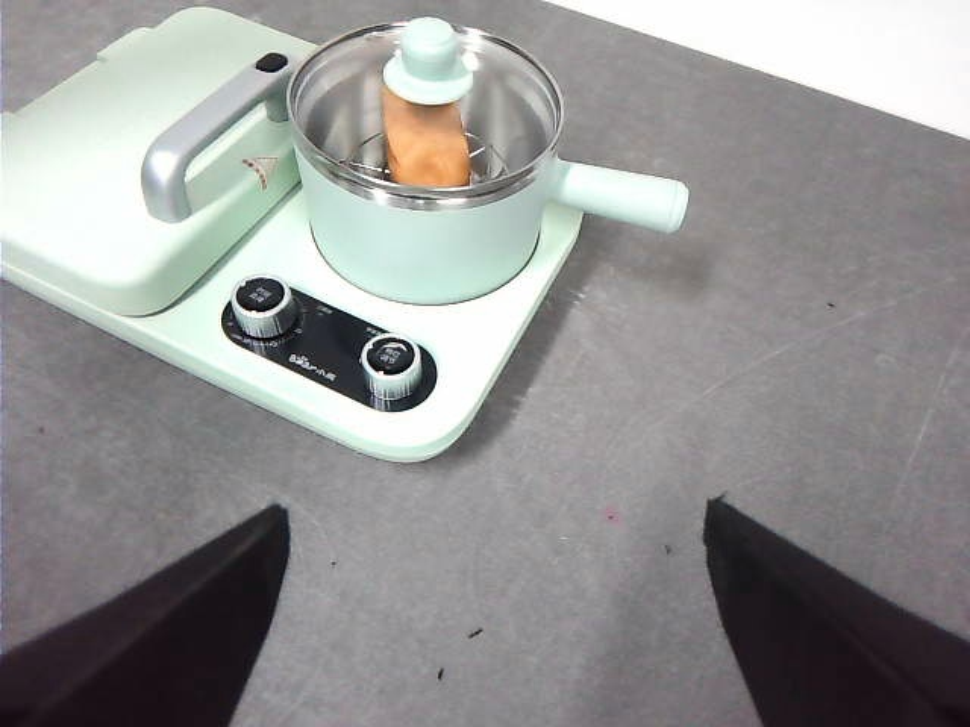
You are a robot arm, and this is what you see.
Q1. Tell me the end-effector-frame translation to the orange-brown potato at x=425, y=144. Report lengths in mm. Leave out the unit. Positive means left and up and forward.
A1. [42, 46, 308]

